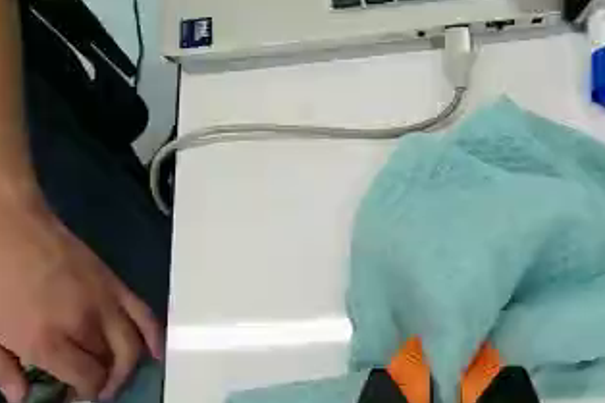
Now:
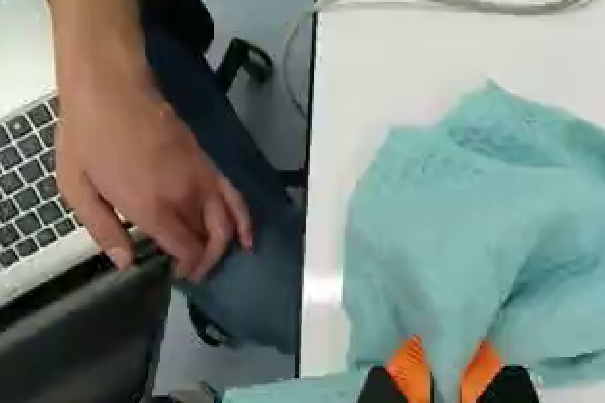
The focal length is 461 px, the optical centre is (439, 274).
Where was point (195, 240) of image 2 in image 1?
[95, 363]
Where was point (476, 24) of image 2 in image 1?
[337, 152]
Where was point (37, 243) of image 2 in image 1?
out of view
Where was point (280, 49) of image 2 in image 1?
hidden
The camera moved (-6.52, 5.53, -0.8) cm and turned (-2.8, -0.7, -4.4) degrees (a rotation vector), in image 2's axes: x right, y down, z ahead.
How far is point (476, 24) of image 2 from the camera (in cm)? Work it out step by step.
Same point in image 1: (337, 152)
Lens distortion: small
Without the rotation = (337, 152) rotated by (2.8, 0.7, 4.4) degrees = (352, 121)
Shift in x = 352 - 476 = -124 px
Pixels from centre = 352 - 439 = -87 px
Depth = (focal length * move right - pixels from centre * move ahead) / shift = (461 * (-6.52) - (-87) * (-0.8)) / (-124) = (-3005.72 - 69.6) / (-124) = -3075.32 / (-124) = 24.8 cm
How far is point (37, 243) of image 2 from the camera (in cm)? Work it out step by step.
Same point in image 1: out of view, so can't triangulate
Depth by eye ≈ 36.1 cm
